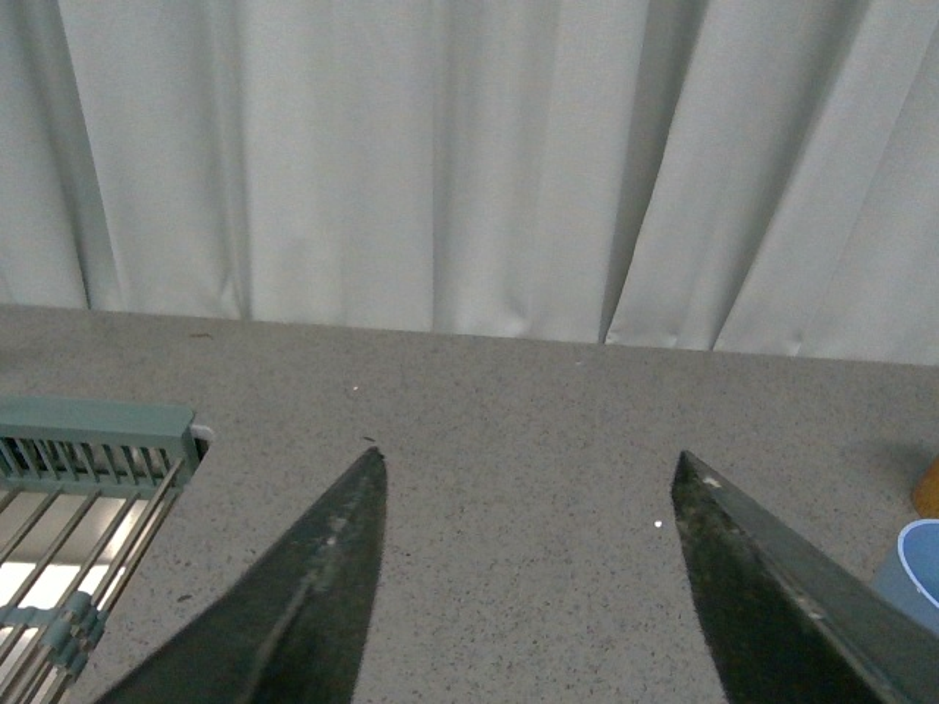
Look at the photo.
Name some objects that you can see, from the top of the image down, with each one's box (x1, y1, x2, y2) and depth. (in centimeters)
1. white curtain: [0, 0, 939, 364], 55.7 cm
2. green dish rack: [0, 397, 200, 704], 49.5 cm

